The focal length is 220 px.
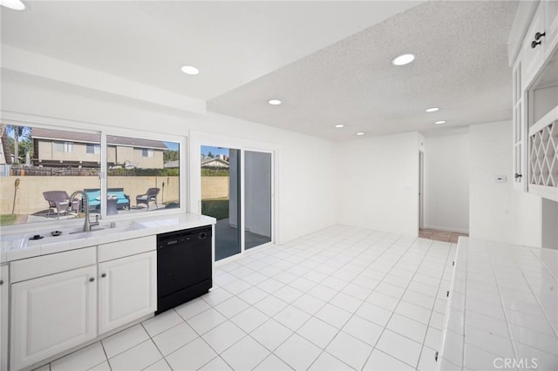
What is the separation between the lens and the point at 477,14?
1393 millimetres

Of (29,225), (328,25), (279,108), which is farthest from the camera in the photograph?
(279,108)

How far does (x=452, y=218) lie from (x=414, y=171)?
76.1 inches

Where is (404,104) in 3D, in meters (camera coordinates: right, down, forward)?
(1.78, -1.14, 3.10)

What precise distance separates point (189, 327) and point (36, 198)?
195cm

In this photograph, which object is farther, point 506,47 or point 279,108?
point 279,108

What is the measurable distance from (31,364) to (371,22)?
336 cm

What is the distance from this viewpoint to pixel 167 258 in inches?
90.2

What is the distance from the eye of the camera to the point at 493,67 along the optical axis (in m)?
2.06

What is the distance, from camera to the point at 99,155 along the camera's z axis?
248 cm

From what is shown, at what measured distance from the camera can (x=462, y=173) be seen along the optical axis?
5480mm

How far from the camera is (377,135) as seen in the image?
5375mm

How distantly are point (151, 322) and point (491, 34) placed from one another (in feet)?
12.3

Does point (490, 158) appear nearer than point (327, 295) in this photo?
No

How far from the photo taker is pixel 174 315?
228 centimetres

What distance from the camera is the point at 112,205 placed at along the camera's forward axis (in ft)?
8.48

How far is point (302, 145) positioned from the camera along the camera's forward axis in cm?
513

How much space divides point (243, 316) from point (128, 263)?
123 centimetres

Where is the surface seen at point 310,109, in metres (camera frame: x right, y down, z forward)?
(0.47, -1.13, 3.26)

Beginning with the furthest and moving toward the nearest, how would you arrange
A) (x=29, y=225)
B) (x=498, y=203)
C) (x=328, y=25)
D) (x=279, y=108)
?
(x=498, y=203) > (x=279, y=108) > (x=29, y=225) > (x=328, y=25)

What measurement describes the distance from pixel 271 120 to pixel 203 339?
10.6 ft

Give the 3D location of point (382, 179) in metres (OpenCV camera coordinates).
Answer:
(2.57, -0.14, 5.46)

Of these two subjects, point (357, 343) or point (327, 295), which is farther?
point (327, 295)
